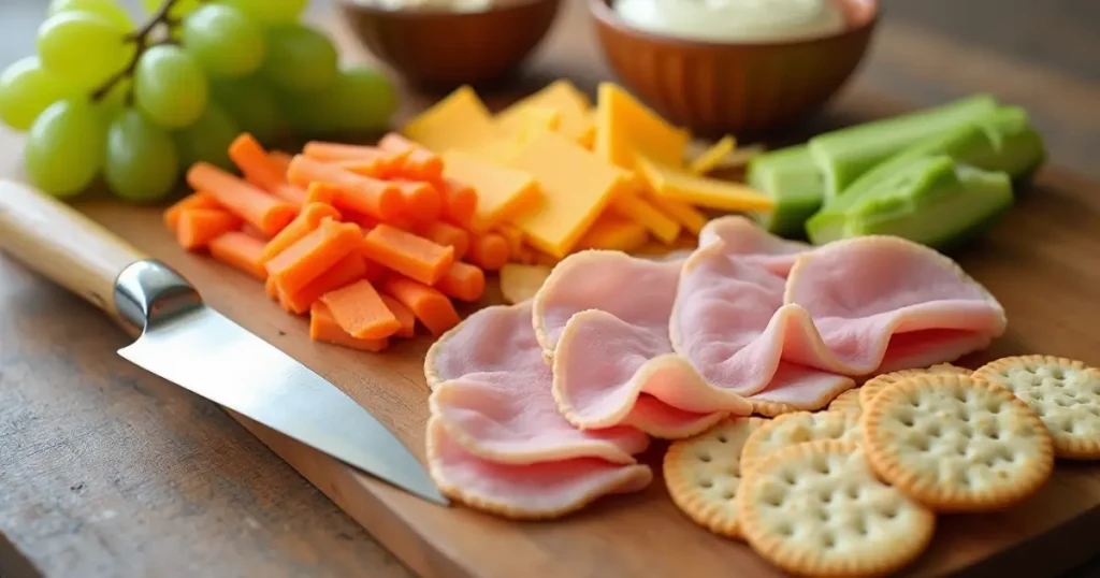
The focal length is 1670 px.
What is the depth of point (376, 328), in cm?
57.6
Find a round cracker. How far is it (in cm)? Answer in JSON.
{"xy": [830, 514], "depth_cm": 48.8}
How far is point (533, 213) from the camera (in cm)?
64.0
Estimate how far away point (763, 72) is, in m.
0.715
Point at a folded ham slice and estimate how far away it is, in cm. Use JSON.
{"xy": [623, 348], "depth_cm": 54.9}
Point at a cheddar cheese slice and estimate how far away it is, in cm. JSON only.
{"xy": [700, 188], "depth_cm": 66.3}
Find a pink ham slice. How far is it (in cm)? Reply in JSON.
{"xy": [523, 479], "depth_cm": 50.9}
